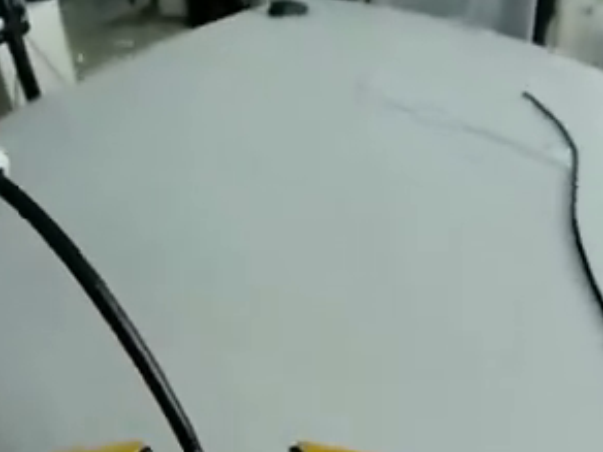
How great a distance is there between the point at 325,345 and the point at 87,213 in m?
0.251

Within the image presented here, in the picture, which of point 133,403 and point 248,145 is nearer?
point 133,403

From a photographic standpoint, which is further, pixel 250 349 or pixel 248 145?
pixel 248 145

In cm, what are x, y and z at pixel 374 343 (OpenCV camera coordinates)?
(5.0, 7.5, 27.6)

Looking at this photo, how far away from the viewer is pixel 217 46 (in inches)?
30.07

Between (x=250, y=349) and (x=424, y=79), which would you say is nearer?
(x=250, y=349)

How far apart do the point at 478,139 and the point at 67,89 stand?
63.3cm

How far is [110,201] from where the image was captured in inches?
15.22

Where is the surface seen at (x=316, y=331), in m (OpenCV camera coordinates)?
(0.012, 0.069, 0.282)

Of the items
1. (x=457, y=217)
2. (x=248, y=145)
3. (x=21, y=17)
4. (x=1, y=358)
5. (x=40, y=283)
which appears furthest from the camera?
(x=21, y=17)

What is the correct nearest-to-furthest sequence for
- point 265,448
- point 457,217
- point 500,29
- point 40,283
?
point 265,448, point 40,283, point 457,217, point 500,29

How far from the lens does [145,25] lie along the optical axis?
3.581m

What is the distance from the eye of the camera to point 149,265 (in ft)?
1.061

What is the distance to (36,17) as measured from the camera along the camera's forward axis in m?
1.518

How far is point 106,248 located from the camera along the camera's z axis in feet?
1.102

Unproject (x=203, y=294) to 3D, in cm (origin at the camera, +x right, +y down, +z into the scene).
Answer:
(-6.9, 4.9, 30.3)

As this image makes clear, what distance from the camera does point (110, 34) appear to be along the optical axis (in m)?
3.432

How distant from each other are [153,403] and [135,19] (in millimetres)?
4413

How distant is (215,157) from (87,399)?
283mm

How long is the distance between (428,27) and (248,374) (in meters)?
0.930

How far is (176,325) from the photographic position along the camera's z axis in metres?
0.280

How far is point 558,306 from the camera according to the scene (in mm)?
300

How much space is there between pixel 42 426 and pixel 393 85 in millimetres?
591
